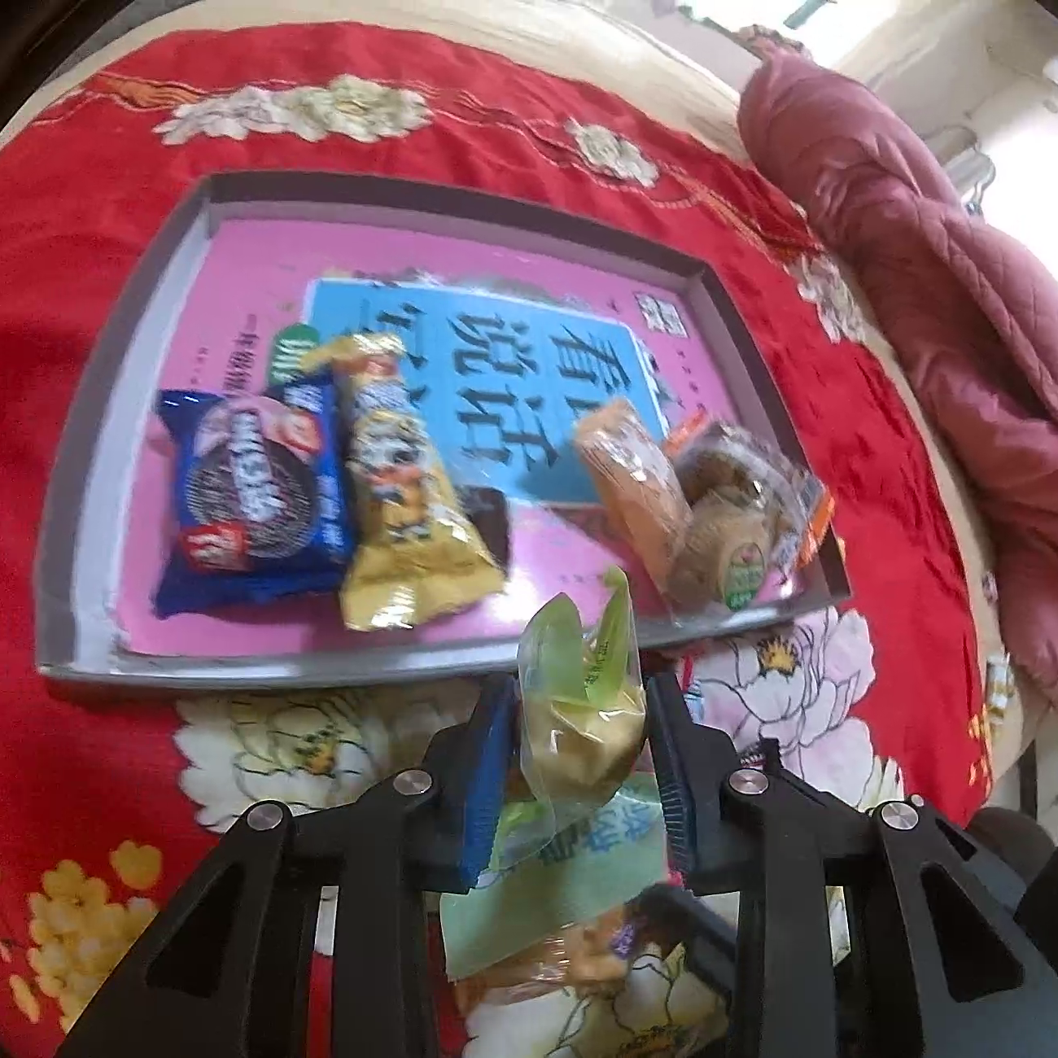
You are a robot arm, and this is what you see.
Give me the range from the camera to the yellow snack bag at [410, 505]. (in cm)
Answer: 12.0 cm
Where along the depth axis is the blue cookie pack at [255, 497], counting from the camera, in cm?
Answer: 11.4 cm
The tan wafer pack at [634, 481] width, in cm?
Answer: 2.9 cm
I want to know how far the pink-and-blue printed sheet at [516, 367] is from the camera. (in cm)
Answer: 20.4 cm
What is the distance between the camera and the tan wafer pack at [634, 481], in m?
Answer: 0.180 m
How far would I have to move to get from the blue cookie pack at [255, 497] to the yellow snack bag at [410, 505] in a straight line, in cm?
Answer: 4.6 cm
